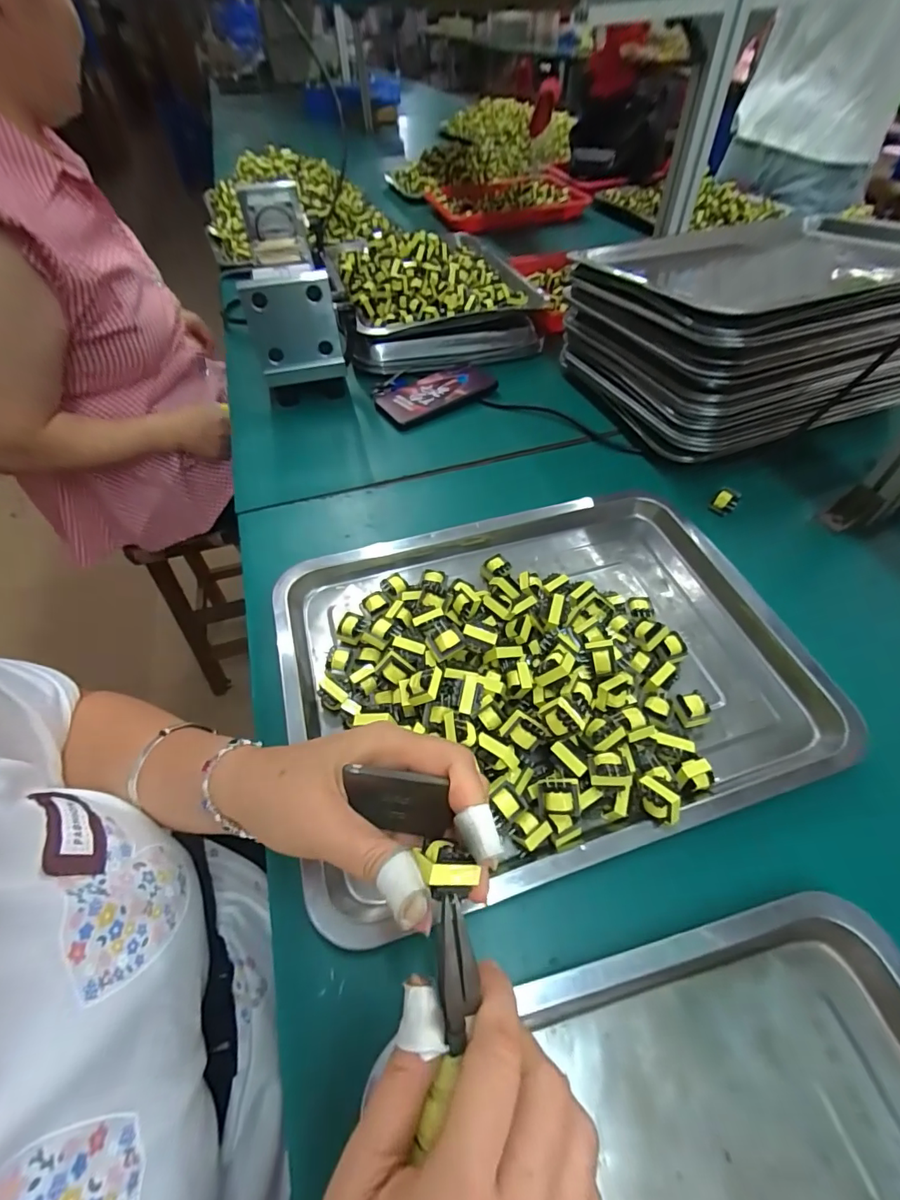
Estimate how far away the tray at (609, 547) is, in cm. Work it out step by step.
Endpoints: (303, 903), (851, 702)
Actual size ≈ 44.7 cm
Size in the image = √((851 − 303)² + (903 − 702)²) = 584 px
Focal length ≈ 480 px
Depth = focal length × actual size / size in the image = 480 × 44.7 / 584 = 36.7 cm
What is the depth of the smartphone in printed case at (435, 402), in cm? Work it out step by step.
Endpoints: (381, 414), (491, 373)
Actual size ≈ 15.3 cm
Size in the image = √((491 − 381)² + (414 − 373)²) = 117 px
Depth = focal length × actual size / size in the image = 480 × 15.3 / 117 = 62.8 cm
